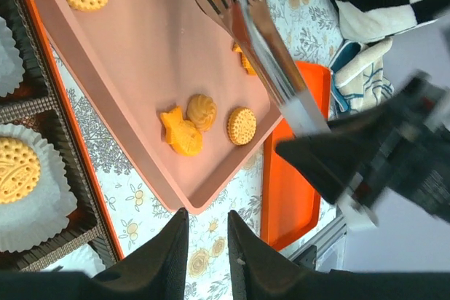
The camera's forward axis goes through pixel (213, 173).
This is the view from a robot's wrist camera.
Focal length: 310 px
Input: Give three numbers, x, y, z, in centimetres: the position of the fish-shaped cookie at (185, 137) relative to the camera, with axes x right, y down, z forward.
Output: -2.9, -3.6, 32.0
